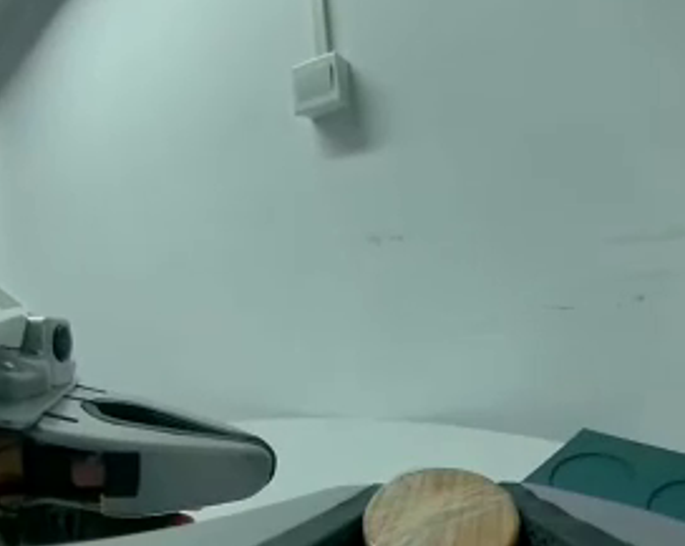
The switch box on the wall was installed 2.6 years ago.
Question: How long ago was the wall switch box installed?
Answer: 2.6 years ago

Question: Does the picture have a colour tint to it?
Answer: Yes, a greenish-teal tint

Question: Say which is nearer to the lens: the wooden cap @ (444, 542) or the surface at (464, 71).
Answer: The wooden cap @ (444, 542).

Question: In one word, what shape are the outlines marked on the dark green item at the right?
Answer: Circular

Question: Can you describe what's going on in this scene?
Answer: A round wooden-topped object sits between dark gripper fingers at the bottom of the view, with a white surface behind it. Another grey and black mechanical device reaches in from the left, and a dark green item with circular outlines lies on the right. Behind everything is a pale wall with a small switch box mounted on it.

